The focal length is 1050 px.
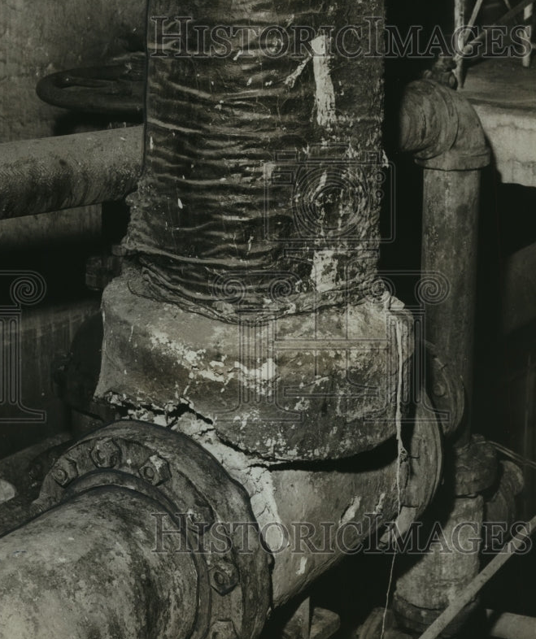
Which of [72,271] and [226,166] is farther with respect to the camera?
[72,271]

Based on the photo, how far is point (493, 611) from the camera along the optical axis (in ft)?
11.9

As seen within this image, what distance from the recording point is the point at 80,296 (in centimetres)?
360

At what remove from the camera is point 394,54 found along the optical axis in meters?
3.55

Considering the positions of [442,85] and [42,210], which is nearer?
[42,210]

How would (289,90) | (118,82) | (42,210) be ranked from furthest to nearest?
1. (118,82)
2. (42,210)
3. (289,90)

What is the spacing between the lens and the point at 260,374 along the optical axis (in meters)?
2.02

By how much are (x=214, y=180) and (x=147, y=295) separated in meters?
0.31

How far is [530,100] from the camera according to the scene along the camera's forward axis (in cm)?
351

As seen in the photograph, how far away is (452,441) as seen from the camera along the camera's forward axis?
3.36 metres

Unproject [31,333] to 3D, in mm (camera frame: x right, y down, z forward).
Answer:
(-778, 47, 3467)

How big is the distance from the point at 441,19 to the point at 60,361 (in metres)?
2.28

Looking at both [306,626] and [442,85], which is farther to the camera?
[442,85]

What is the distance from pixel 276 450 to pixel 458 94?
1.54 metres

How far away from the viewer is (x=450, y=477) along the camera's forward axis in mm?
3329

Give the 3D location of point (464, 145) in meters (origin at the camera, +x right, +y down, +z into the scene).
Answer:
(0.58, -0.51, 3.12)

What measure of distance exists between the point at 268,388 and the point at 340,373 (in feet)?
0.51

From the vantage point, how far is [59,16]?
3.28 metres

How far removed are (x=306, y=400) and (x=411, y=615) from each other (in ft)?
5.53

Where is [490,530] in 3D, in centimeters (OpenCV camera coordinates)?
(75, 71, 359)

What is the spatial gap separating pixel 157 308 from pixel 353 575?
230cm

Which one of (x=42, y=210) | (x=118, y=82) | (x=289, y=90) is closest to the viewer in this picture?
(x=289, y=90)

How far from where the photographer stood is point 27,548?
1762mm
